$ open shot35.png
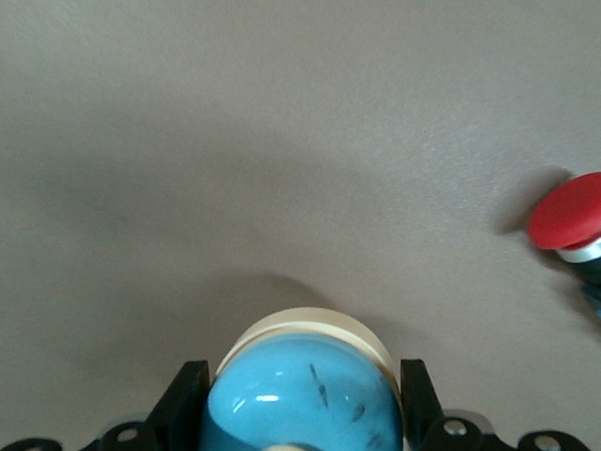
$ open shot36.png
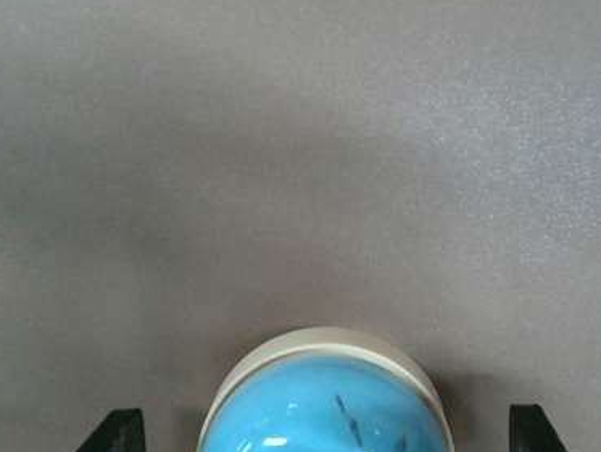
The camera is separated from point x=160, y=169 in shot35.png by 194 mm.
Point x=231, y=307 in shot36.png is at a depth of 163 mm.
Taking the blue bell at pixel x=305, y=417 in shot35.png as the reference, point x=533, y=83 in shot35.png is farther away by 62 mm.
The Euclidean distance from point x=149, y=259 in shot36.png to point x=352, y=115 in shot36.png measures 63 mm.
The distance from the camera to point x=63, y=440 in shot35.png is 209 mm.
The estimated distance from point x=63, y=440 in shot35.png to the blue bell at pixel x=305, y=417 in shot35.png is 139 mm.
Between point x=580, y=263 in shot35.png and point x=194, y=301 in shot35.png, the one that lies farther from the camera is point x=194, y=301 in shot35.png.
